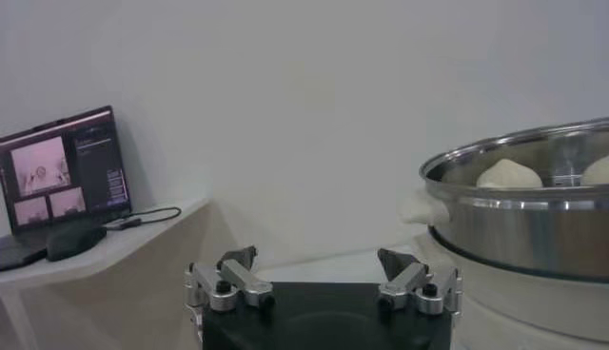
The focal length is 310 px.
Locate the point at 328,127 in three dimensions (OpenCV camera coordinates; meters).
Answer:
(0.049, -0.104, 0.673)

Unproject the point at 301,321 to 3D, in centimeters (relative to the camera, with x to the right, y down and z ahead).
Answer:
(-0.2, 6.4, 13.7)

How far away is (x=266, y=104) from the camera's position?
682 millimetres

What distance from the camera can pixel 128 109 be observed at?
72.9 centimetres

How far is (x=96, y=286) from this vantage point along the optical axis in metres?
0.832

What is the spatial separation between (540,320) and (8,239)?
1016 millimetres

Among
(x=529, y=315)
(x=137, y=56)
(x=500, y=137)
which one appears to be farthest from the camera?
(x=137, y=56)

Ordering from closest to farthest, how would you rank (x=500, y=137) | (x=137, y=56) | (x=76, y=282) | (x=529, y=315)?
1. (x=529, y=315)
2. (x=500, y=137)
3. (x=137, y=56)
4. (x=76, y=282)

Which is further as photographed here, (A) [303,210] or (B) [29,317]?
(B) [29,317]

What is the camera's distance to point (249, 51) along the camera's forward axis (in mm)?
667

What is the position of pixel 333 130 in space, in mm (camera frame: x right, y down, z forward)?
(59, -98, 672)

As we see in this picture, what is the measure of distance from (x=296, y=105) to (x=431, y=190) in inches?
16.38

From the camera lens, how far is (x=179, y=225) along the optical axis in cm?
76.2

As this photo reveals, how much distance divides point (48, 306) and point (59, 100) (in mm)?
577

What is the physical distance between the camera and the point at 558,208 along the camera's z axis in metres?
0.219

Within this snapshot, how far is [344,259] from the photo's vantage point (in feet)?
2.257

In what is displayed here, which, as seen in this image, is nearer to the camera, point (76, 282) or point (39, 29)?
point (39, 29)

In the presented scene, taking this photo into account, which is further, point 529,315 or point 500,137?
point 500,137

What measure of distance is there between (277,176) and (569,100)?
590mm

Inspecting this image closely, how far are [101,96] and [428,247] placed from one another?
77.7cm

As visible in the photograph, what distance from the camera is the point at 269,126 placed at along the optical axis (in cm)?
69.0

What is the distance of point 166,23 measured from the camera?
682mm

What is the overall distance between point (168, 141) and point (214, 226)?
0.228 meters
